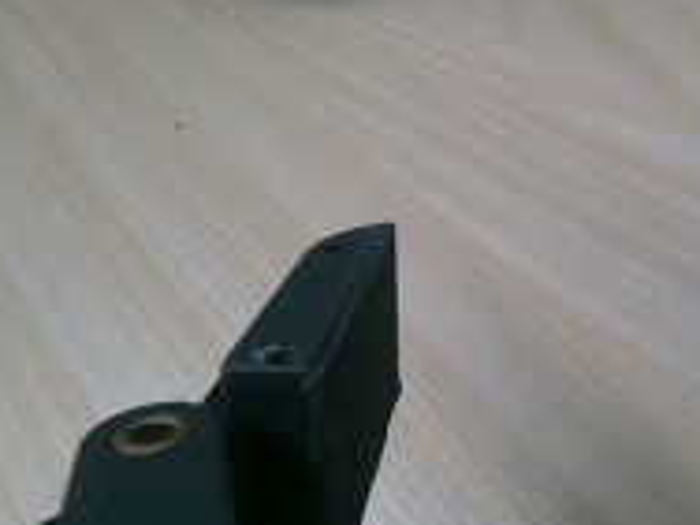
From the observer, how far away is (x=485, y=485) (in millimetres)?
139

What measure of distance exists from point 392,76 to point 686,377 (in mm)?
109

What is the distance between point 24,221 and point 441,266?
4.68 inches

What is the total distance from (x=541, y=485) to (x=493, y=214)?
0.059 metres

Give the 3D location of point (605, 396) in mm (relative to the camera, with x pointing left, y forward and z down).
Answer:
(-45, 138, 24)

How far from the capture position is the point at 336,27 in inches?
8.83

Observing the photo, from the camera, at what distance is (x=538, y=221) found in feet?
0.537

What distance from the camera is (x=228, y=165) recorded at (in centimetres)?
21.1

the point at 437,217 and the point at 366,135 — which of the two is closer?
the point at 437,217

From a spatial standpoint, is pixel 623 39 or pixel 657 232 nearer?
pixel 657 232

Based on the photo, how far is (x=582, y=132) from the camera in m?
0.171

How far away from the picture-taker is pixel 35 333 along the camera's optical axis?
0.670ft

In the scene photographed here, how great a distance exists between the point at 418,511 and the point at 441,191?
0.069m

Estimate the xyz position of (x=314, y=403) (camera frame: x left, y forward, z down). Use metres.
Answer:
(0.003, 0.072, 0.012)

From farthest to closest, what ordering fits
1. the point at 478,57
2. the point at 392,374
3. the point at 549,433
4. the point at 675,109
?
the point at 478,57 > the point at 675,109 > the point at 549,433 > the point at 392,374

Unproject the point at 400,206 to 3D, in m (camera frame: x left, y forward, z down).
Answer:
(-0.012, 0.181, -0.012)

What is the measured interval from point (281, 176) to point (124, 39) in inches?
3.62

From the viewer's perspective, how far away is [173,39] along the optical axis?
251 mm

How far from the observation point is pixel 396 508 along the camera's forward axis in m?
0.144

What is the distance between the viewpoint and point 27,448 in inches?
7.32

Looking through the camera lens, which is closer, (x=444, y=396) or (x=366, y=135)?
(x=444, y=396)

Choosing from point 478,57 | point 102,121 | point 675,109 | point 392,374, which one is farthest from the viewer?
point 102,121

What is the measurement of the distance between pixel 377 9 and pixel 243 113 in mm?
46
